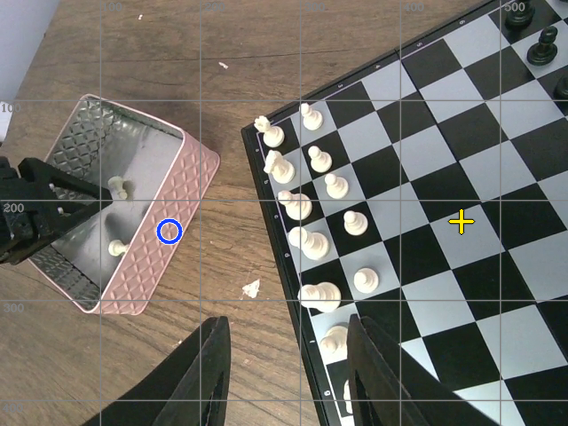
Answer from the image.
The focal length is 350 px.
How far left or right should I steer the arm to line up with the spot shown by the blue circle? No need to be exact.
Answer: Left by 104 mm
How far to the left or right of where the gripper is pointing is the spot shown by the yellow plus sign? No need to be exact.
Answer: Right by 109 mm
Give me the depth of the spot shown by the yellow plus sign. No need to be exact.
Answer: 215 mm
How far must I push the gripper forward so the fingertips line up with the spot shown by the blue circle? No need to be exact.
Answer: 196 mm
